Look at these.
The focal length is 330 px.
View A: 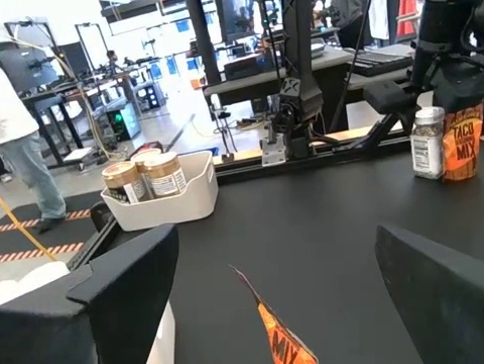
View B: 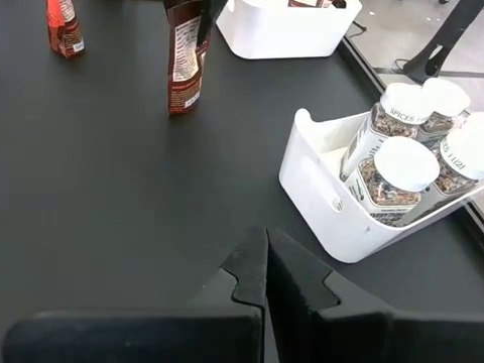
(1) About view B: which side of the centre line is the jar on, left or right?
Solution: right
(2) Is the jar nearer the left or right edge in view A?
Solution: right
